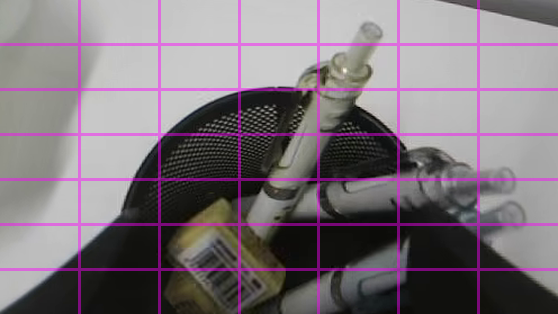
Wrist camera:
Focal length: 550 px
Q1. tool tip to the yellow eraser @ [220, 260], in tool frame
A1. 2 centimetres left / 3 centimetres down / 4 centimetres forward

